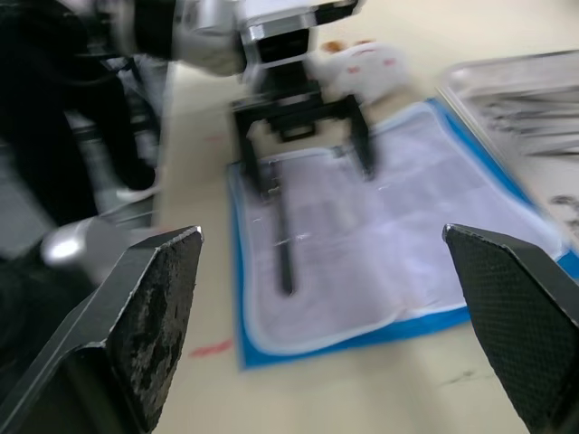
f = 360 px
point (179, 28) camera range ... 26.3 cm
